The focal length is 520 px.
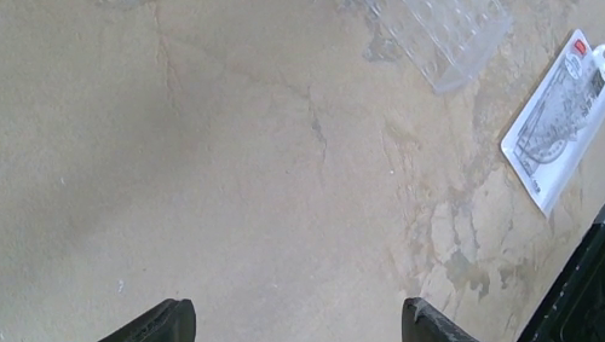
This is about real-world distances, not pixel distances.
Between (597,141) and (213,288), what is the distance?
1.309ft

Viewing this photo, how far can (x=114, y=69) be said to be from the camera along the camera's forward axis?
11.03 inches

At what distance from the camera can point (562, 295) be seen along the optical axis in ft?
1.394

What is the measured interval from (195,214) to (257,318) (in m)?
0.069

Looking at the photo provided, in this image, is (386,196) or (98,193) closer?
(98,193)

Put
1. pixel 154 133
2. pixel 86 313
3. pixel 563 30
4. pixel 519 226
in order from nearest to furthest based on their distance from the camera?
pixel 86 313, pixel 154 133, pixel 519 226, pixel 563 30

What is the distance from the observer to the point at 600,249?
45.7 centimetres

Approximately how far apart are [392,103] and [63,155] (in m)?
0.215

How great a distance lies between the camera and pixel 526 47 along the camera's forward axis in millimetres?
454

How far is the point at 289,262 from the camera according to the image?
31.1cm

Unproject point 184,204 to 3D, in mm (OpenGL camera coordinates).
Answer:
(-64, -19, -286)

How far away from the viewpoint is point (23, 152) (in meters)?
0.253

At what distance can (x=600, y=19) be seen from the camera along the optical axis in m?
0.522

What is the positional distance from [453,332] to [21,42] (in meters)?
0.246

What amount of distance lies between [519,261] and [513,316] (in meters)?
0.044

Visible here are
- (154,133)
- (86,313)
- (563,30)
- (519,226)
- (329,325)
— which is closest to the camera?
(86,313)

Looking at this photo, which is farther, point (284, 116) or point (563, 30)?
point (563, 30)

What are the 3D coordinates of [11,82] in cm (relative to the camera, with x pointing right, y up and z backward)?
(-13.8, 4.1, -25.6)

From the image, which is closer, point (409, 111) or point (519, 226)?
point (409, 111)

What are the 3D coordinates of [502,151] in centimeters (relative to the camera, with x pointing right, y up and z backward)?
(16.3, 1.6, -41.9)

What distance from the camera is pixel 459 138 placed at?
398 millimetres

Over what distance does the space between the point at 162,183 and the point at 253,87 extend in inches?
3.18

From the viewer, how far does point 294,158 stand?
1.064 feet
